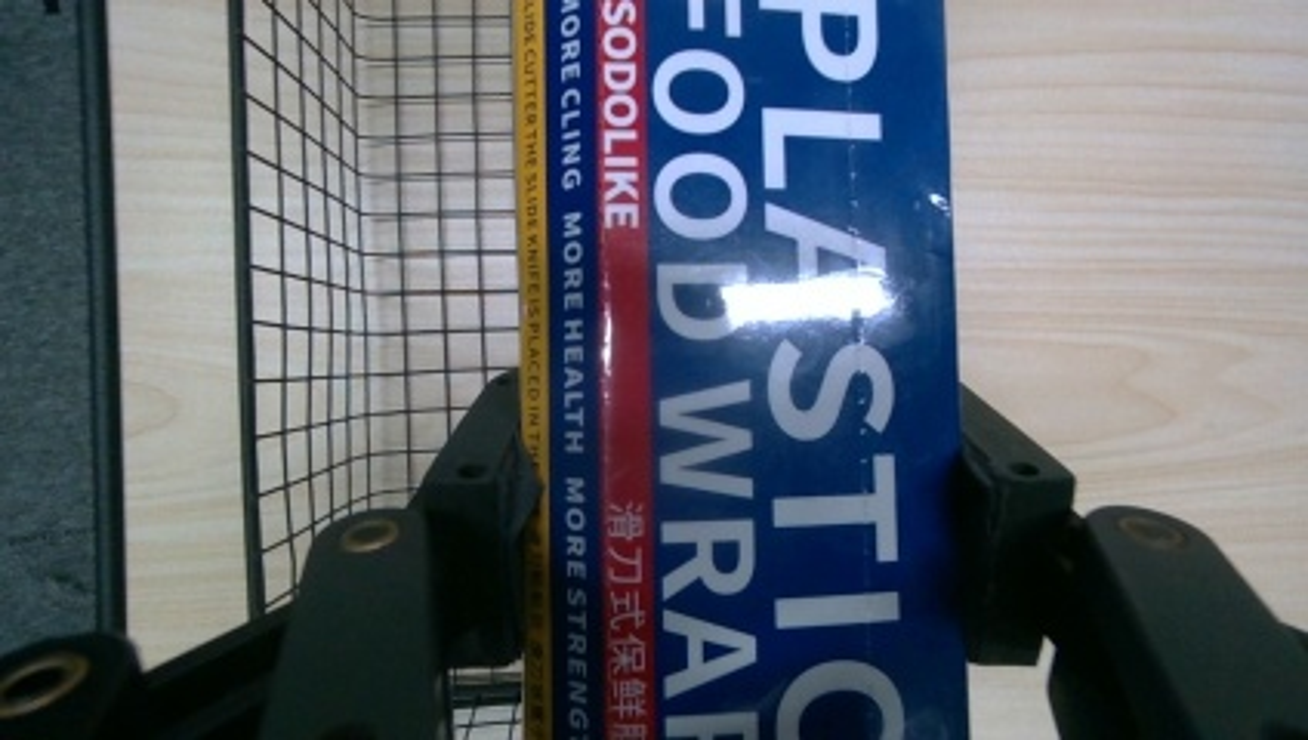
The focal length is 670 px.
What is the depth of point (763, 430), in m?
0.065
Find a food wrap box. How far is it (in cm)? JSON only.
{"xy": [738, 242], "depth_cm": 6.6}
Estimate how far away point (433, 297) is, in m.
0.226
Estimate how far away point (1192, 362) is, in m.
0.244
